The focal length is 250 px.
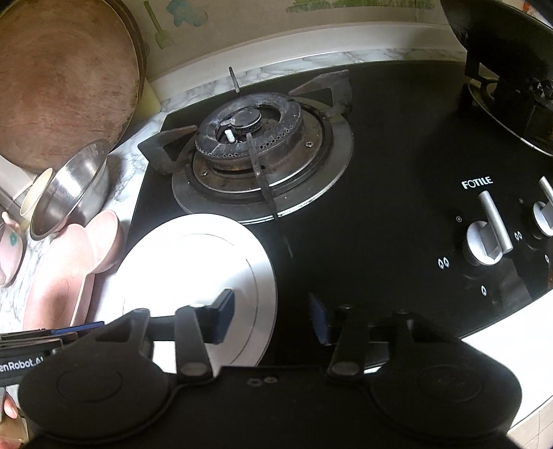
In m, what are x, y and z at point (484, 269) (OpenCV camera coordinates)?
(0.153, 0.025, 0.136)

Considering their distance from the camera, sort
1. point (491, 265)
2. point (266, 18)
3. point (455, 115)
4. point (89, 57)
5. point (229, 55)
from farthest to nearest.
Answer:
point (229, 55)
point (266, 18)
point (89, 57)
point (455, 115)
point (491, 265)

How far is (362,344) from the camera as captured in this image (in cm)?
6.7

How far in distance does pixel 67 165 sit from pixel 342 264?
1.486 feet

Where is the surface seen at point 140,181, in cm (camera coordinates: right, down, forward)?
(-17.3, -6.9, 30.5)

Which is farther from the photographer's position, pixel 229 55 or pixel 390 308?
pixel 229 55

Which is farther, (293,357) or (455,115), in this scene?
(455,115)

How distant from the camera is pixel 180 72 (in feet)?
1.342

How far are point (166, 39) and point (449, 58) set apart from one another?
0.539 meters

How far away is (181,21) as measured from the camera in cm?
32.7

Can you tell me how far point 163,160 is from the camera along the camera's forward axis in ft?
0.850

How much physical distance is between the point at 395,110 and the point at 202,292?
10.87 inches

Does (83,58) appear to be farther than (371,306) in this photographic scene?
Yes

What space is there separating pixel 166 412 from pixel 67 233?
0.326 meters

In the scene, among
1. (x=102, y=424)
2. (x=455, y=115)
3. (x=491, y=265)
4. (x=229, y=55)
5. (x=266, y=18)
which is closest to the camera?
(x=102, y=424)

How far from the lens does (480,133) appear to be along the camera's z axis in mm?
198

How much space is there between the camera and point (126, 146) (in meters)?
0.392

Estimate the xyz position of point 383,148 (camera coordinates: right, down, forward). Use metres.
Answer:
(0.107, -0.082, 0.220)

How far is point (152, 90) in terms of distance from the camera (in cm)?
42.4

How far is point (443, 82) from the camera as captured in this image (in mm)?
267

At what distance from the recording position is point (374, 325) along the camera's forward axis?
0.258ft

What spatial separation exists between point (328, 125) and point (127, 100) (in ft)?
1.074

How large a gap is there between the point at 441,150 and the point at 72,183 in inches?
20.82
